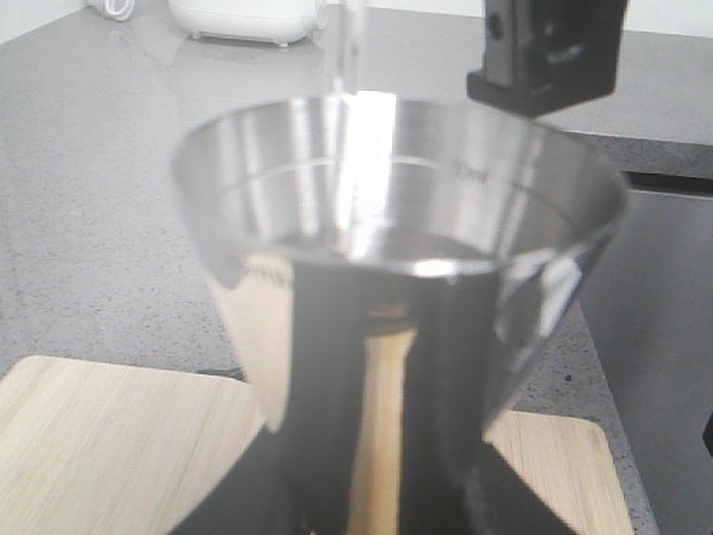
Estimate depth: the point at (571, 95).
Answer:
12.2 centimetres
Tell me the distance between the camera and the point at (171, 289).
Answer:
42.5 centimetres
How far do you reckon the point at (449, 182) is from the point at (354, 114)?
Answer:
1.8 centimetres
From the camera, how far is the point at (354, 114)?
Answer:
10.1 centimetres
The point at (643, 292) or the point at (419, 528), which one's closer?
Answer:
the point at (419, 528)
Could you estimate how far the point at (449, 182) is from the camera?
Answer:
10.3 centimetres
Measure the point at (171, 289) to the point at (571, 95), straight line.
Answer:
34.3 centimetres
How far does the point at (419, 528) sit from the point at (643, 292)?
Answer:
81.2 centimetres
